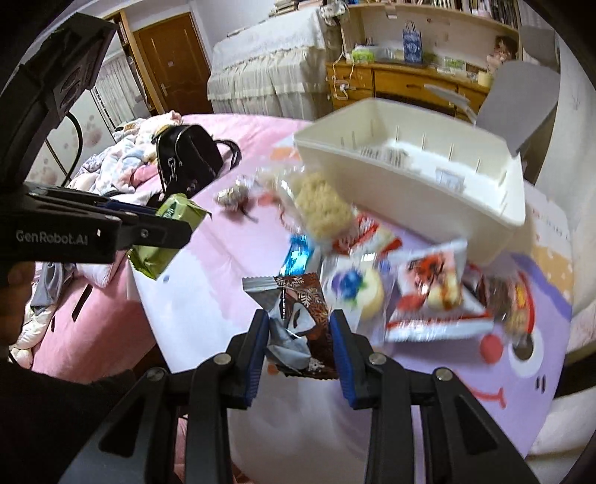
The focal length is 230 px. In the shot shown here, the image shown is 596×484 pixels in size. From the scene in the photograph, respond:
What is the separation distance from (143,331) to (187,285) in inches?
17.98

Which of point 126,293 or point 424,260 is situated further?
point 126,293

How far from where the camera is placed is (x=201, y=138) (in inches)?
24.87

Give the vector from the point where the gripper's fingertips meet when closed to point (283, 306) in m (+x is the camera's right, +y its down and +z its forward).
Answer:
(-0.010, -0.009, -0.005)

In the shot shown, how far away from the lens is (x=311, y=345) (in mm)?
111

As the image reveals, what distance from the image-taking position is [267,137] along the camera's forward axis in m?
0.804

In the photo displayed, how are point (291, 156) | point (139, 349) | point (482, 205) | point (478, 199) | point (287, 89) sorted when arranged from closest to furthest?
point (482, 205) → point (478, 199) → point (291, 156) → point (139, 349) → point (287, 89)

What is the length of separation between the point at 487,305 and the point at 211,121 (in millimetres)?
1532

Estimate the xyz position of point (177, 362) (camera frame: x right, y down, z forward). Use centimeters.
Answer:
(-14.8, 12.9, 22.7)

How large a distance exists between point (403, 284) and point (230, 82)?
226.1 cm

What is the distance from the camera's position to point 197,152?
63.3 cm

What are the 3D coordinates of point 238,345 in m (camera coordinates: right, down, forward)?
(-0.026, 0.038, 0.090)

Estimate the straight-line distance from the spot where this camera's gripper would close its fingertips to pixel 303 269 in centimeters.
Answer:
10.2

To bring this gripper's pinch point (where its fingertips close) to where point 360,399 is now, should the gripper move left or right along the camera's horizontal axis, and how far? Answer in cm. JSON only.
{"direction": "right", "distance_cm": 1.9}

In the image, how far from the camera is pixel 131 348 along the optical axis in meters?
0.542

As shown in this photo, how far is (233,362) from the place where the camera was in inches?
3.02

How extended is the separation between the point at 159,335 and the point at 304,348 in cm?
24.6

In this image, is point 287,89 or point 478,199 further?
point 287,89

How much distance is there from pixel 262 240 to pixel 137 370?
2.412 ft

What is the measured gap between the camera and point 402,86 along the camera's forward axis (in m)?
0.874

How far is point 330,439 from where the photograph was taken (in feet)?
0.512

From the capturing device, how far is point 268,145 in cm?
75.9

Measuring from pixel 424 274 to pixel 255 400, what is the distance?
20.3 centimetres

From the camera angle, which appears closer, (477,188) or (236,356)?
(236,356)

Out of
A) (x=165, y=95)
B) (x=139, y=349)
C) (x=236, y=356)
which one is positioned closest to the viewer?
(x=236, y=356)

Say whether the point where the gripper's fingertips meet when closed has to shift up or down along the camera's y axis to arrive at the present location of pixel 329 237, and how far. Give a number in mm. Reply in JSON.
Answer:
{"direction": "up", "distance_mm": 57}

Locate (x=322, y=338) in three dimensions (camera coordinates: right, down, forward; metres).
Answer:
(0.012, 0.043, 0.113)
